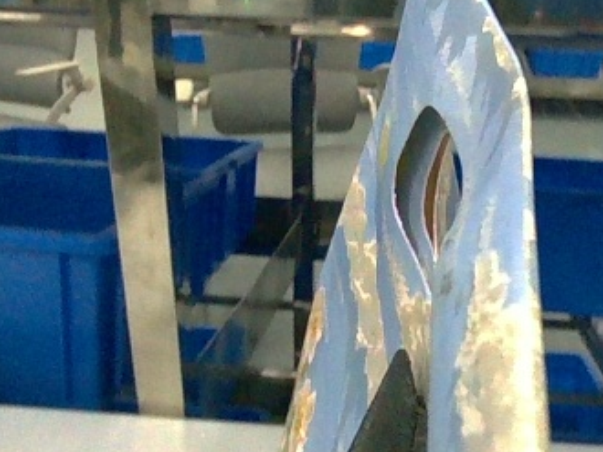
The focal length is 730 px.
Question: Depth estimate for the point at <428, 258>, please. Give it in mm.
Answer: 108

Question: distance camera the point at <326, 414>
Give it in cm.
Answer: 14.6

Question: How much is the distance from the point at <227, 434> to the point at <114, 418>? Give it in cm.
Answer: 9.1

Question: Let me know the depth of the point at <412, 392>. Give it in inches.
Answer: 3.3

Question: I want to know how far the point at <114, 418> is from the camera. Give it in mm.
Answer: 588

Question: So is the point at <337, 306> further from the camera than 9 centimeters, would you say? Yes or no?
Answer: Yes

